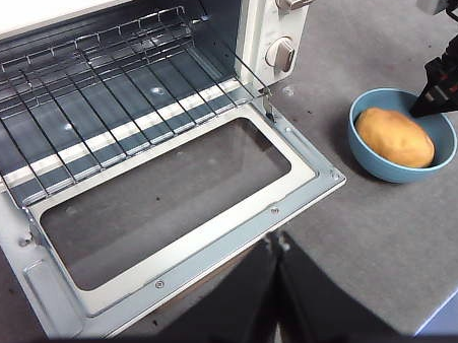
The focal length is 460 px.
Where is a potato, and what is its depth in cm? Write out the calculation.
Position in the image: (389, 133)
Edge pixels: (361, 114), (431, 161)
Size in the image = sqrt((431 - 361)**2 + (161 - 114)**2) = 84 px
True size ~ 9.0 cm
Depth = focal length * true size / size in the image = 460 * 9.0 / 84 = 49.3 cm
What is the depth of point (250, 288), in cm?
9.5
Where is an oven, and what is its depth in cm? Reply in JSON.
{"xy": [123, 152], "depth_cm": 45.6}
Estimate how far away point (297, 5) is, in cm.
44.3
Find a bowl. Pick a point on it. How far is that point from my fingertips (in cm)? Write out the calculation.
Where the fingertips would meet: pixel (280, 264), depth ~ 12.3 cm
Bowl: pixel (437, 125), depth ~ 52.0 cm
Ahead = object depth - fingertip depth = 52.0 - 12.3 = 39.7 cm
Right of the fingertips ~ 17.9 cm
Down from the fingertips ~ -6.2 cm
Straight-line distance = sqrt(ahead**2 + right**2 + down**2) = sqrt(39.7**2 + 17.9**2 + (-6.2)**2) = 44.0 cm
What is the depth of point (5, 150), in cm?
44.2
